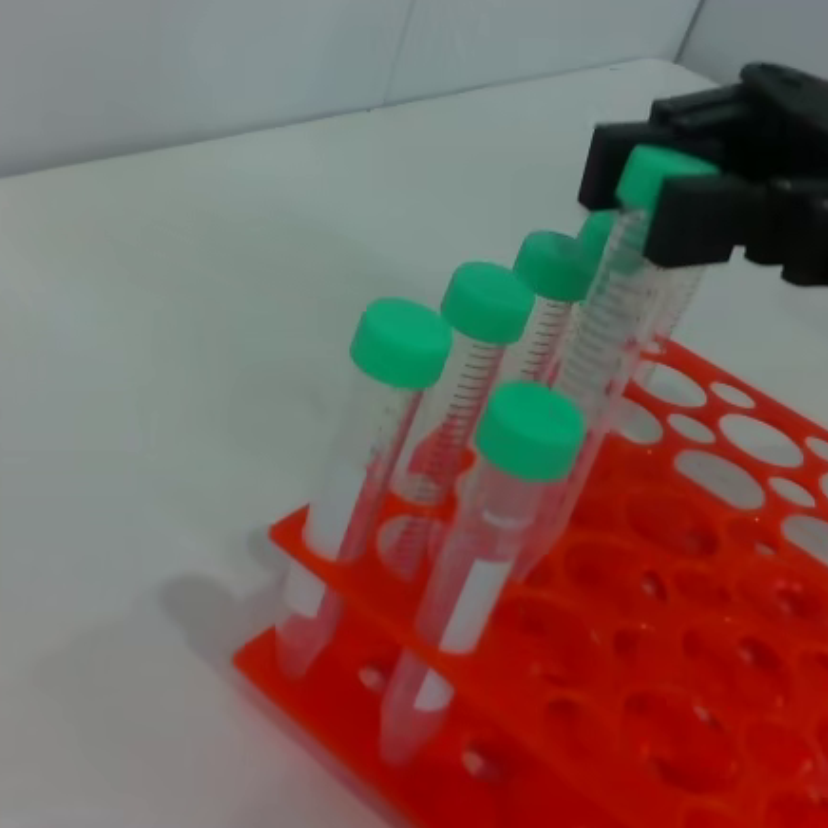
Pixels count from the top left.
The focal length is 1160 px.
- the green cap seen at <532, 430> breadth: 1.9cm
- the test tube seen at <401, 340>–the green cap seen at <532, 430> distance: 3.2cm
